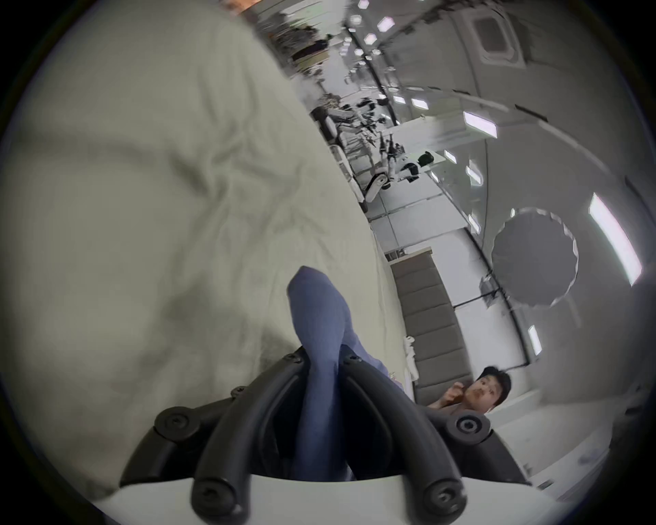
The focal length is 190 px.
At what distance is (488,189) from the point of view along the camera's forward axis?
5925 mm

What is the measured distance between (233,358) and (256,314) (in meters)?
0.05

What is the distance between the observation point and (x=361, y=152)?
3.75 m

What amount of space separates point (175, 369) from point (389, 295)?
0.98 meters

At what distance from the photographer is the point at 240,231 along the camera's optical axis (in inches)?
6.95

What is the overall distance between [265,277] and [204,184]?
0.11 metres

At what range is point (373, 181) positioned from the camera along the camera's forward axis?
263.4 centimetres

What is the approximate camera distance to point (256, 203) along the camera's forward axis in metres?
0.21

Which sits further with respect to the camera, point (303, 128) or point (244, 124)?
point (303, 128)

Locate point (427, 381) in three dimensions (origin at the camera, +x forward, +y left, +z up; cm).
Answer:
(86.8, -55.6, -66.8)

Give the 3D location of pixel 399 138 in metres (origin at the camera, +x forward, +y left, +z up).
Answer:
(4.976, -2.207, 3.887)

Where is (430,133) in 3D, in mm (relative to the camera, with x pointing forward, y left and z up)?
(4691, -3223, 4088)

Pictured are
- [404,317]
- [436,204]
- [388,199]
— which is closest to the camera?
[404,317]

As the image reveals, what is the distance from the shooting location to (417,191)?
359.7 cm

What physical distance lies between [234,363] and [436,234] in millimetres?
3222

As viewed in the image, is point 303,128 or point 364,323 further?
point 303,128

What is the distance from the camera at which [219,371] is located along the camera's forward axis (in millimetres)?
111

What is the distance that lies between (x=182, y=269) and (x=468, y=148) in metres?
9.31

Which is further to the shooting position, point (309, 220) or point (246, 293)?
point (309, 220)

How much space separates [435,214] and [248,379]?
142.49 inches

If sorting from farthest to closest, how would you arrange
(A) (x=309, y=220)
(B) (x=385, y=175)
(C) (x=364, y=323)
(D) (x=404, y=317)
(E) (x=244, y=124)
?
(B) (x=385, y=175), (D) (x=404, y=317), (C) (x=364, y=323), (A) (x=309, y=220), (E) (x=244, y=124)

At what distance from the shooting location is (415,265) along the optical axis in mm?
1403

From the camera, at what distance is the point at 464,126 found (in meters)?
4.20
